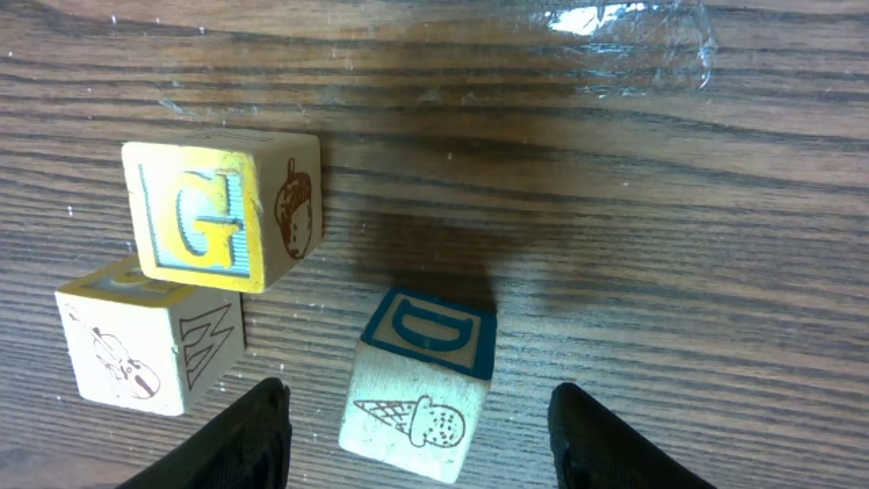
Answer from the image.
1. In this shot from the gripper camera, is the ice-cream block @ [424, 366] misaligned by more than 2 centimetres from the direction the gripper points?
No.
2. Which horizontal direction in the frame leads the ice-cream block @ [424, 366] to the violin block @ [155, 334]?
Left.
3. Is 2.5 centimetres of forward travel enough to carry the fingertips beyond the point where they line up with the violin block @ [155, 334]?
Yes.
